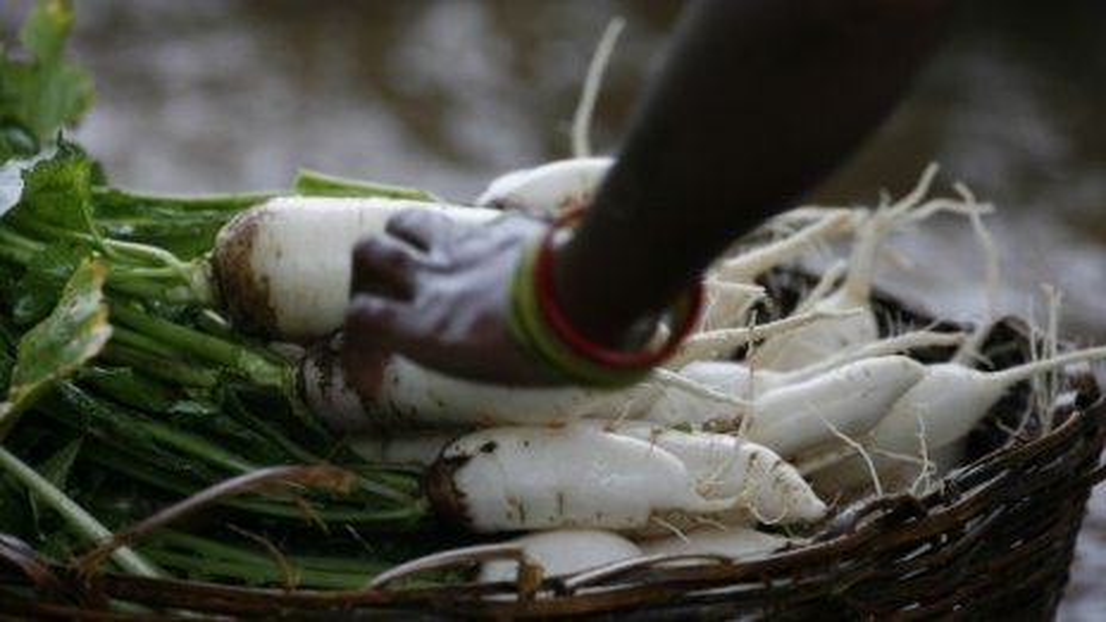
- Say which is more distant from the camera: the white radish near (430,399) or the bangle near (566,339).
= white radish
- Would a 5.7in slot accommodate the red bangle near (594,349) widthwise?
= yes
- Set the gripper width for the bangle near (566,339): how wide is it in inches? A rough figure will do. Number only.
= 3
